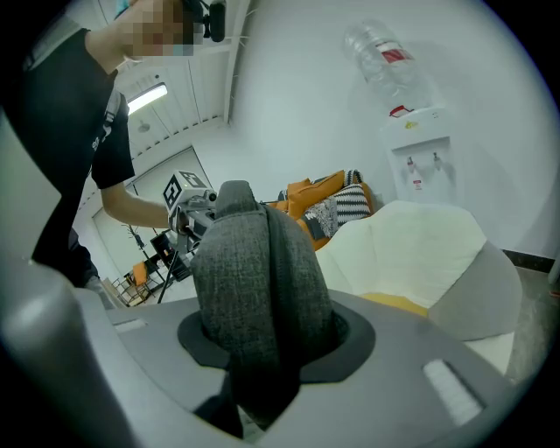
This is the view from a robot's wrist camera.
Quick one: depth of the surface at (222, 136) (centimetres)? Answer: Roughly 264.0 centimetres.
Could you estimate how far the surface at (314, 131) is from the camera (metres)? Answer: Roughly 1.068 metres.
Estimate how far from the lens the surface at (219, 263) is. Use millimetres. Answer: Roughly 63 millimetres.
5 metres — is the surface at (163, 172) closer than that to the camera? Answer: Yep.
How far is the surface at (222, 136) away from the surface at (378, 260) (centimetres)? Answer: Roughly 352.7 centimetres.
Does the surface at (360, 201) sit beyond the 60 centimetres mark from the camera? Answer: Yep.
